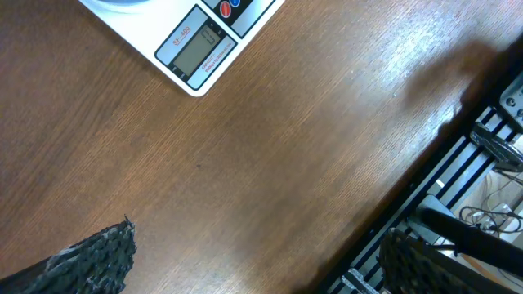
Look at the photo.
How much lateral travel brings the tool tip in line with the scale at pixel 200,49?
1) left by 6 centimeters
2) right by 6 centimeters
1
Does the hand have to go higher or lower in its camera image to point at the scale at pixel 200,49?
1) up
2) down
1
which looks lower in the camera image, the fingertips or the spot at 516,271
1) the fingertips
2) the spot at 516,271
2
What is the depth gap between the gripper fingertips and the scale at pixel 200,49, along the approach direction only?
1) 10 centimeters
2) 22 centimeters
2
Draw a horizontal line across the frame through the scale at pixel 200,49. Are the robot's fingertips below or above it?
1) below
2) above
1
